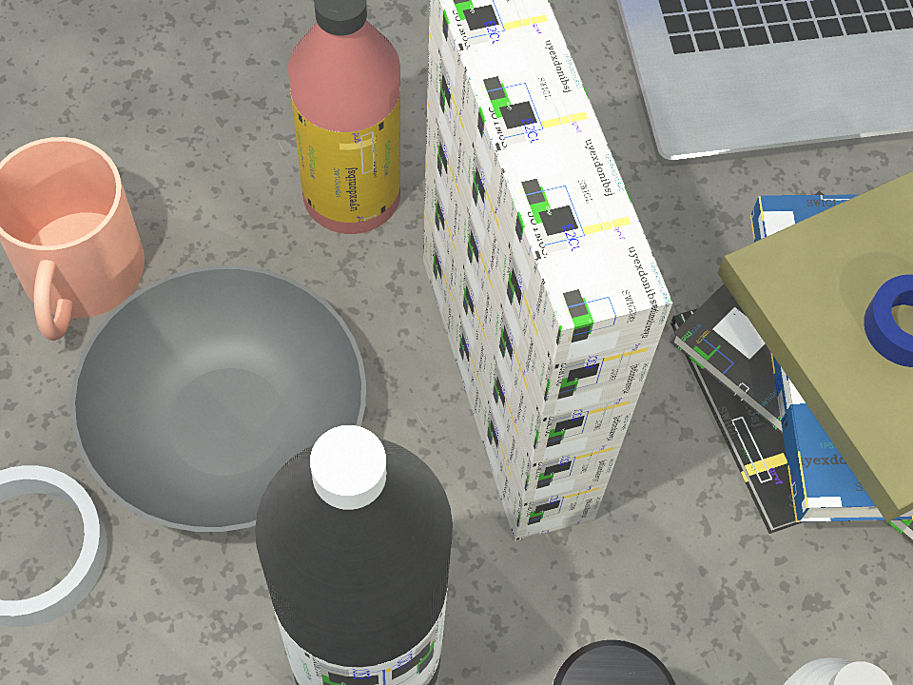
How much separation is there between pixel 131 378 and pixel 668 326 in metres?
0.354

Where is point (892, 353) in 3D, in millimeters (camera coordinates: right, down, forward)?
(262, 7, 840)

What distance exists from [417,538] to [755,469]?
13.81 inches

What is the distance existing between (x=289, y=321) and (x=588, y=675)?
32.0 centimetres

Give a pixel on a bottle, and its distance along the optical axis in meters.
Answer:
(347, 119), 0.844 meters

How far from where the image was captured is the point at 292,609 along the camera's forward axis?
2.018 feet

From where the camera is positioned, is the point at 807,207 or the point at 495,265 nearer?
the point at 495,265

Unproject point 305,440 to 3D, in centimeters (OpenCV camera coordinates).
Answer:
(-9.5, 6.2, 88.3)

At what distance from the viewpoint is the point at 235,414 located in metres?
0.894

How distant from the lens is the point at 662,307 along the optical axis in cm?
62.2

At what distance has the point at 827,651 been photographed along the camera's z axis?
842mm

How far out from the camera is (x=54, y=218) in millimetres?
953

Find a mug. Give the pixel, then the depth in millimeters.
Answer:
(61, 211), 950 millimeters

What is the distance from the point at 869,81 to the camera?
1.023 metres

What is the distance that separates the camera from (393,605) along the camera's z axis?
60.3 centimetres

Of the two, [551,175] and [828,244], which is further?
[828,244]

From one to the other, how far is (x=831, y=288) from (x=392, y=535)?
40.3 cm

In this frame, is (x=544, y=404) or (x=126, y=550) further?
(x=126, y=550)

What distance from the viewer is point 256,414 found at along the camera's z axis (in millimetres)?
895
